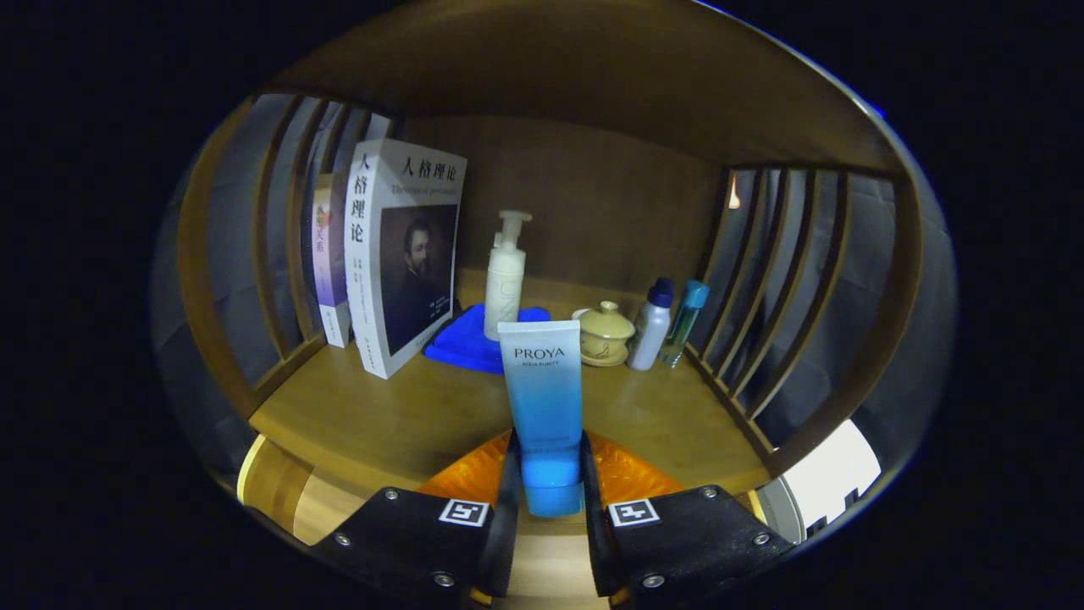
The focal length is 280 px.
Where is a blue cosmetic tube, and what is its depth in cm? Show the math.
Location: (543, 397)
Opposite edges: (512, 415), (582, 412)
Span in the image = √((582 - 512)² + (415 - 412)²) = 70 px
Real span ≈ 3.2 cm
Depth = focal length × real span / span in the image = 280 × 3.2 / 70 = 12.8 cm
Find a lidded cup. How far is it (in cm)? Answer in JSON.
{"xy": [605, 331], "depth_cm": 31.6}
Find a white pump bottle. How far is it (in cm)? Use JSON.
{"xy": [505, 285], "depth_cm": 31.1}
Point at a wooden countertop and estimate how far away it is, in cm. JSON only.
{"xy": [381, 424], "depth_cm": 19.7}
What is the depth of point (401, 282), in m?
0.248
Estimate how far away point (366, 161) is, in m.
0.150
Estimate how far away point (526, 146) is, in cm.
32.2
